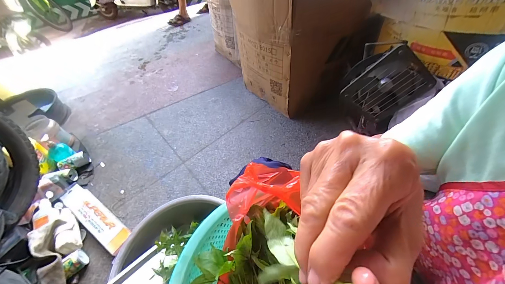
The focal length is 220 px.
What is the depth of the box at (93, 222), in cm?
85.3
